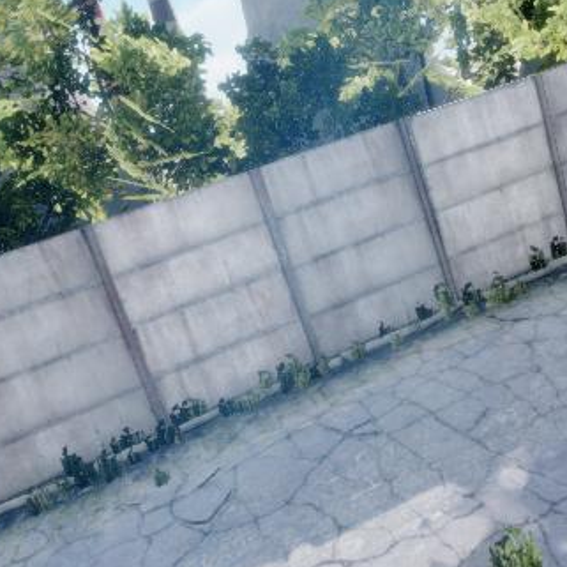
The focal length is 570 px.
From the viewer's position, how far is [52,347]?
9656 millimetres

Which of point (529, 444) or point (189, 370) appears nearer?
point (529, 444)

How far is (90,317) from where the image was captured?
31.8ft

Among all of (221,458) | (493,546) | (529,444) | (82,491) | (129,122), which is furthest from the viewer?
(129,122)

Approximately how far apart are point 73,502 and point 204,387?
8.32 ft

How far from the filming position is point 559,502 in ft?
18.0

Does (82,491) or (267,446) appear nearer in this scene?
(267,446)

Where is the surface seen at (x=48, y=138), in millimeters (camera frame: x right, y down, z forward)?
(-4611, -2906, 11183)

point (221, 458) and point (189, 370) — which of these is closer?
point (221, 458)

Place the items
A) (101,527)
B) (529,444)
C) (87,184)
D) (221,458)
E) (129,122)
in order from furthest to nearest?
1. (87,184)
2. (129,122)
3. (221,458)
4. (101,527)
5. (529,444)

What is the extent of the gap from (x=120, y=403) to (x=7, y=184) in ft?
16.5

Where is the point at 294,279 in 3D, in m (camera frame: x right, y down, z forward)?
(0.22, -0.11, 10.22)

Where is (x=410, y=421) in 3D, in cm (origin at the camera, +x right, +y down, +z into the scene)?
(172, 179, 771)

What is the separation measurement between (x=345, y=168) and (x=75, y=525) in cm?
687

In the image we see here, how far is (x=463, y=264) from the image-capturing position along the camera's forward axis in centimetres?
1082

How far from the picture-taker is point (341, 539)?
6.12m

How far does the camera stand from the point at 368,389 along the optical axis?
8.98 metres

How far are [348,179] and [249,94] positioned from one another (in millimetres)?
4547

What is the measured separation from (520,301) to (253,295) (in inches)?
188

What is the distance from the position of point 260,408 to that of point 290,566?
3.77m

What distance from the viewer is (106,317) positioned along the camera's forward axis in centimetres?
975

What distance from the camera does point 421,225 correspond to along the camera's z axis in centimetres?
1055

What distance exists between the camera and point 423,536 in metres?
5.74
